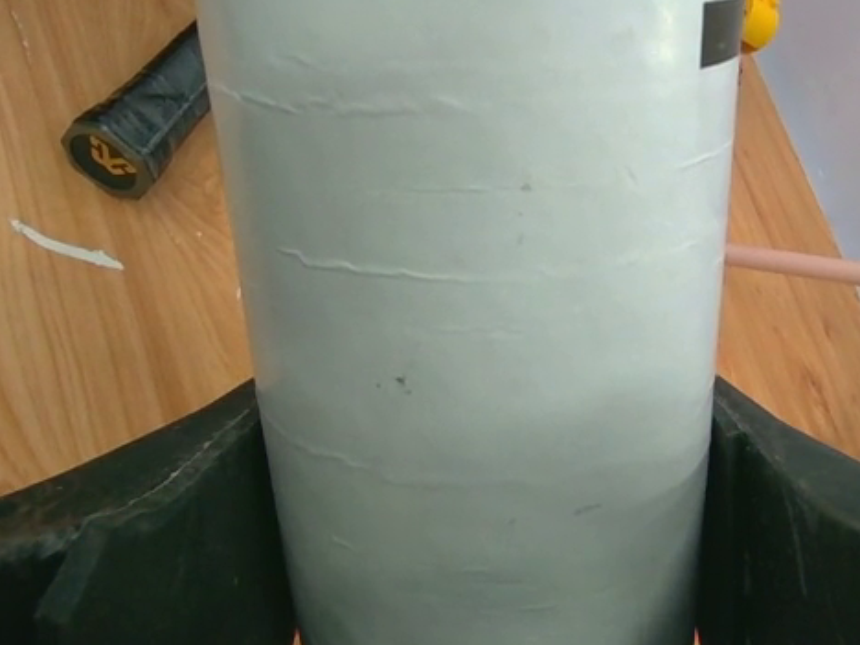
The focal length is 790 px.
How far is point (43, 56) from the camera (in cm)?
26.0
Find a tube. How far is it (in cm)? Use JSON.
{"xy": [478, 298], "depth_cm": 7.4}
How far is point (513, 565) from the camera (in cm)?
8.5
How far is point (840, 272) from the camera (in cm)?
43.2
